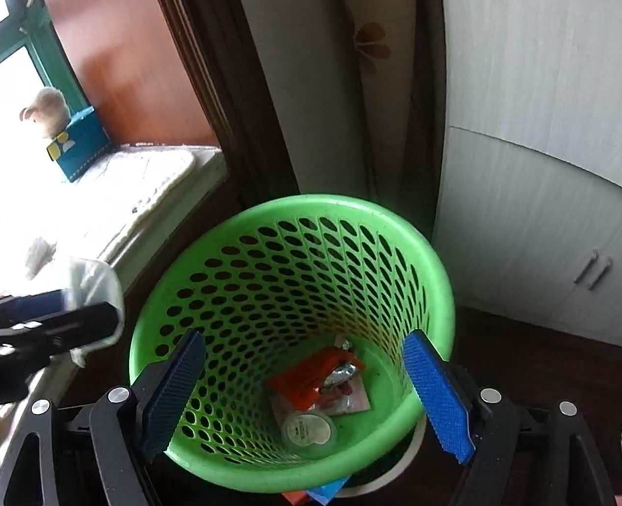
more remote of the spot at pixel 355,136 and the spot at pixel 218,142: the spot at pixel 355,136
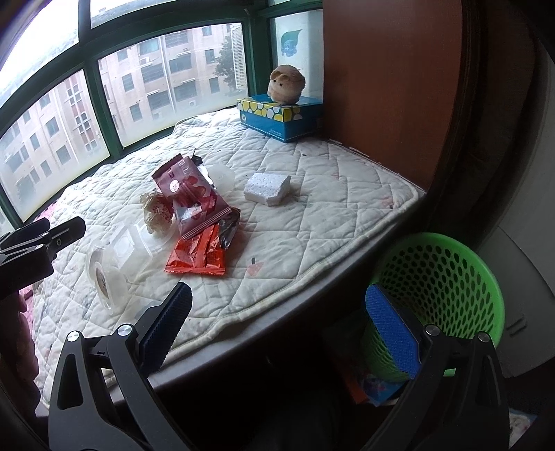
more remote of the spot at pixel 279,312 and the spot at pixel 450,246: the spot at pixel 450,246
